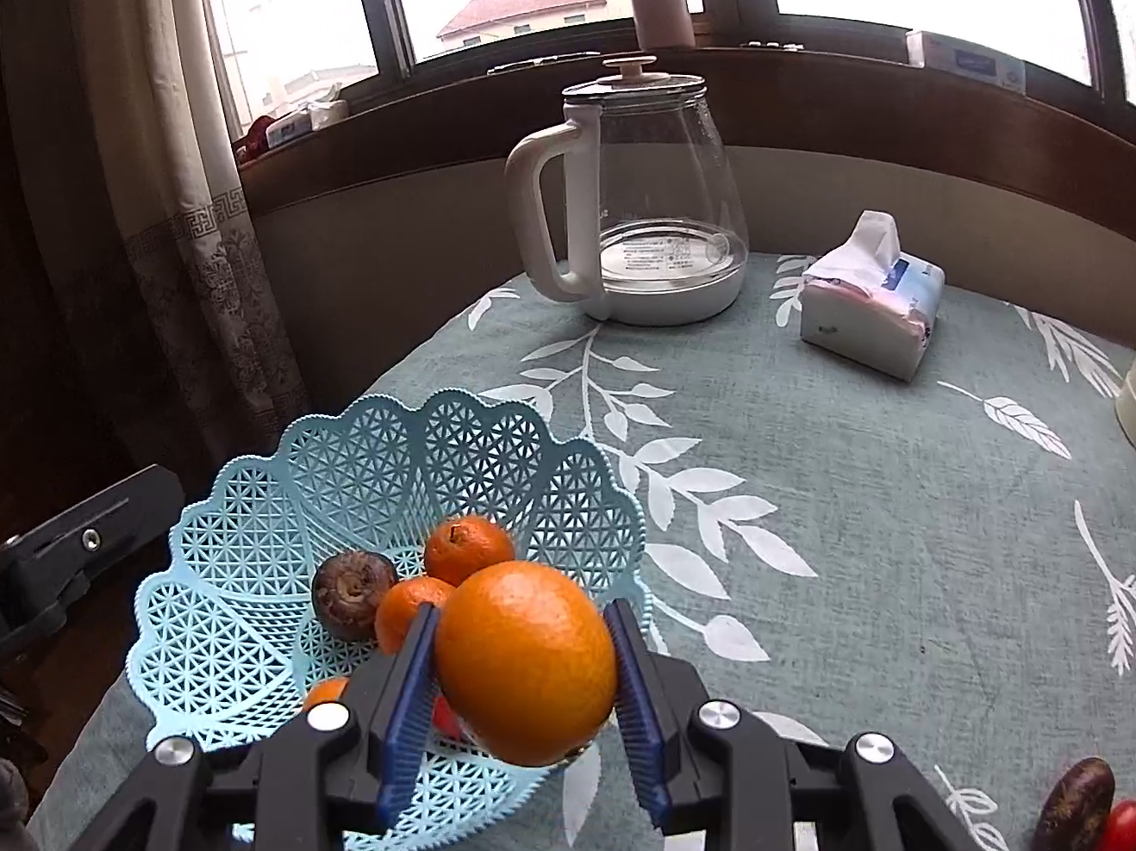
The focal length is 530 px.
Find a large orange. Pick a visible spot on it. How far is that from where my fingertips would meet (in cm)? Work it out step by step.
Where the fingertips would meet: pixel (527, 626), depth ≈ 12.9 cm
Large orange: pixel (526, 655), depth ≈ 9.3 cm
Forward = object depth - fingertip depth = 9.3 - 12.9 = -3.6 cm
Right of the fingertips ≈ -0.1 cm
Down from the fingertips ≈ -0.5 cm
Straight-line distance = √(forward² + right² + down²) = √((-3.6)² + (-0.1)² + (-0.5)²) = 3.6 cm
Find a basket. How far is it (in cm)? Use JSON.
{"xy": [228, 651], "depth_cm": 20.6}
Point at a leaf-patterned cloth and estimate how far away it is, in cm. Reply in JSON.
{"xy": [875, 484], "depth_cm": 23.1}
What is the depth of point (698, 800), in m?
0.063
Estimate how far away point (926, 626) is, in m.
0.173
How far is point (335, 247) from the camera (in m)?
0.798
